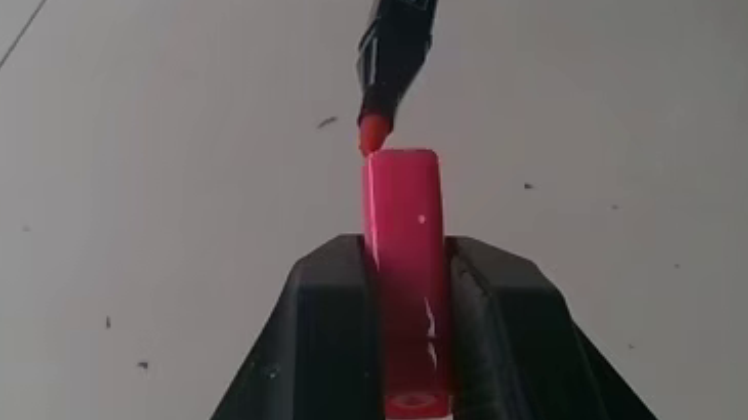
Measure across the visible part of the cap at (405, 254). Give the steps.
Real size ~ 3.2 cm
Opposite edges: (398, 151), (418, 418)
Size in the image = sqrt((418 - 398)**2 + (418 - 151)**2) = 268 px
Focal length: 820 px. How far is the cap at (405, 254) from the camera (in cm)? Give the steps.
Distance = focal length * real size / size in the image = 820 * 3.2 / 268 = 9.8 cm
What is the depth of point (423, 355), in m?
0.091
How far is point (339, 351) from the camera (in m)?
0.072
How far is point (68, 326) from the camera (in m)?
0.219
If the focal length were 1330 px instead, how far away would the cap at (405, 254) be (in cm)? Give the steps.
Distance = focal length * real size / size in the image = 1330 * 3.2 / 268 = 15.9 cm
